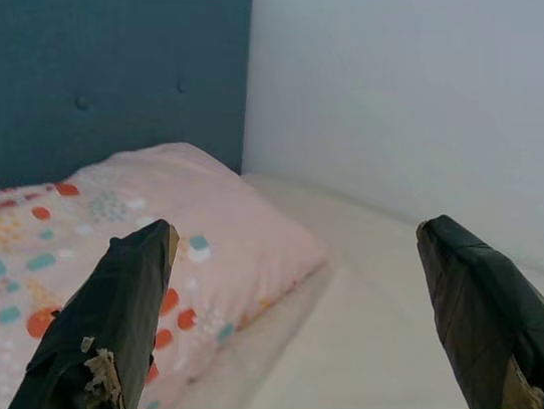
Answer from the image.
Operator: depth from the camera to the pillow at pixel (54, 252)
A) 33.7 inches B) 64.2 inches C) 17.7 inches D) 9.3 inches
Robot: C
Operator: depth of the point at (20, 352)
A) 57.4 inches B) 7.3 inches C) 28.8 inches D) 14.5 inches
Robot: D
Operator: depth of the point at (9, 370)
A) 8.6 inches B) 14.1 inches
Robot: B
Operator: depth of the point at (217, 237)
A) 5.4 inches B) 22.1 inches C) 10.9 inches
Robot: B
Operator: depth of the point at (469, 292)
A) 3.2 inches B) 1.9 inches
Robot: A
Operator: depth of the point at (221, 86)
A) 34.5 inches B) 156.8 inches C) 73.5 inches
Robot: A
